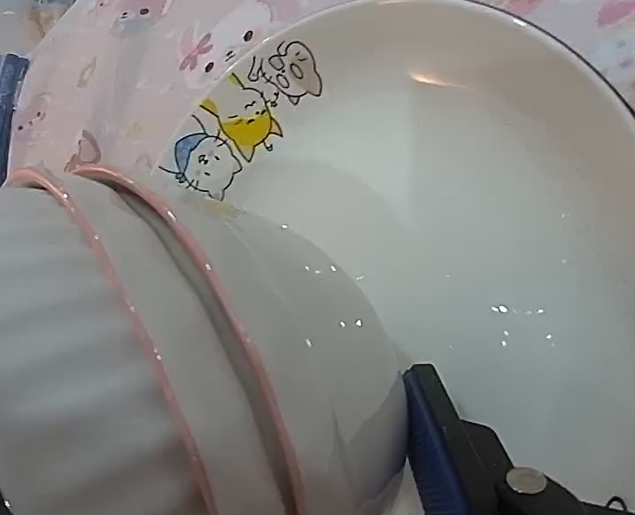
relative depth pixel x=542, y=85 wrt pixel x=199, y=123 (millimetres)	-73
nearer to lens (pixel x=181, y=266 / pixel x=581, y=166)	pixel x=181, y=266
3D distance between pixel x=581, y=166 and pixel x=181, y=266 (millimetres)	94
